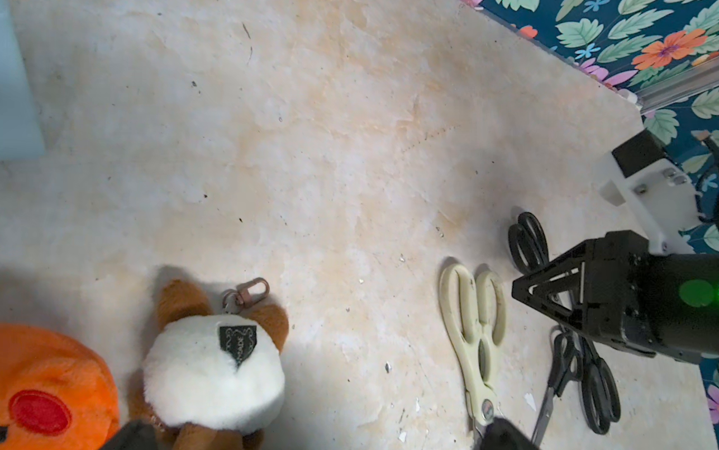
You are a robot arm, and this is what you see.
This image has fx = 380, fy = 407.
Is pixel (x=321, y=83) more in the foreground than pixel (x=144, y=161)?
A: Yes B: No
B: No
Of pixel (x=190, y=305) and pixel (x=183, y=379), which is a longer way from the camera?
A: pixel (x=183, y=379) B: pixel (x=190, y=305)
B: pixel (x=190, y=305)
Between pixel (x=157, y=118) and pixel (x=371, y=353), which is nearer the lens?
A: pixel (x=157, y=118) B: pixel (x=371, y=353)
A: pixel (x=157, y=118)
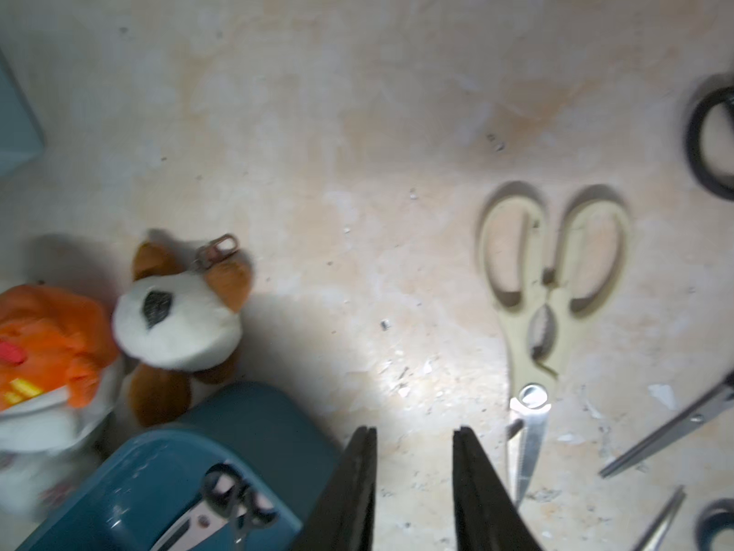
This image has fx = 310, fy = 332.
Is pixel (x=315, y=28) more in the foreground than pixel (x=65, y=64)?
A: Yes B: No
A: Yes
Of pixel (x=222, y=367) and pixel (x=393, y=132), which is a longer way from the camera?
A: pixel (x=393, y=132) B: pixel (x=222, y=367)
B: pixel (x=222, y=367)
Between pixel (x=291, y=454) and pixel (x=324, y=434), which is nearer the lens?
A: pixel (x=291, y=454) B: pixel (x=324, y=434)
A: pixel (x=291, y=454)
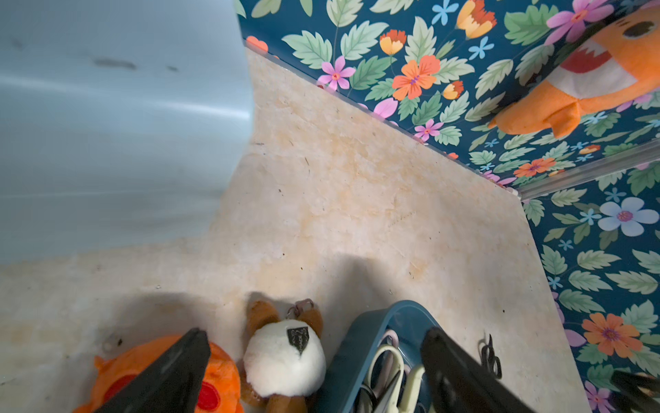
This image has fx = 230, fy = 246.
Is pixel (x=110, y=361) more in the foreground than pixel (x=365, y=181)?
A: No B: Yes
B: Yes
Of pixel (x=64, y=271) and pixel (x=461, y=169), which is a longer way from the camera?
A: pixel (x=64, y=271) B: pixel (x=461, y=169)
B: pixel (x=461, y=169)
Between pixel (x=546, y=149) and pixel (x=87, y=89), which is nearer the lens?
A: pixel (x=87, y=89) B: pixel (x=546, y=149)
A: pixel (x=87, y=89)
